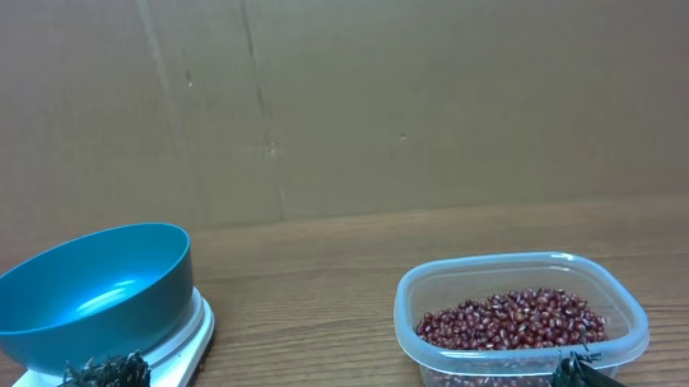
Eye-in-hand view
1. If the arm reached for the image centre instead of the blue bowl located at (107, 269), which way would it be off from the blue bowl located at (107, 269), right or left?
right
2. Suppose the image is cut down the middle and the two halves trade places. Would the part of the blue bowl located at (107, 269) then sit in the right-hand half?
yes
